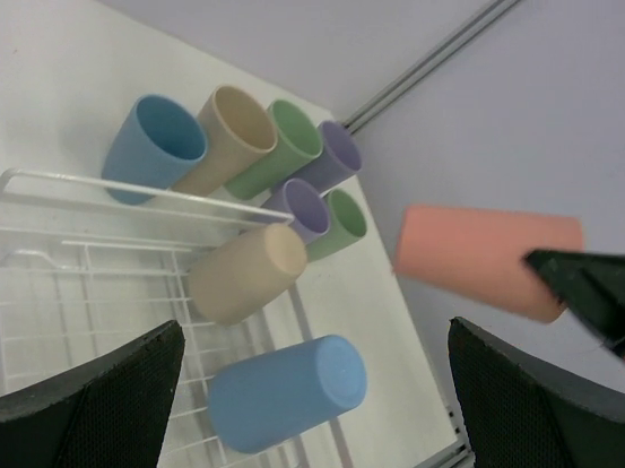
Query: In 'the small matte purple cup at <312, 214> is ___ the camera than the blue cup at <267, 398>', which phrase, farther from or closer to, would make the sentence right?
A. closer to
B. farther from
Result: B
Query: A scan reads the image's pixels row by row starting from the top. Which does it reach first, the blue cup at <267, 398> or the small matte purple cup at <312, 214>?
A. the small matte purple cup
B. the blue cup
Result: A
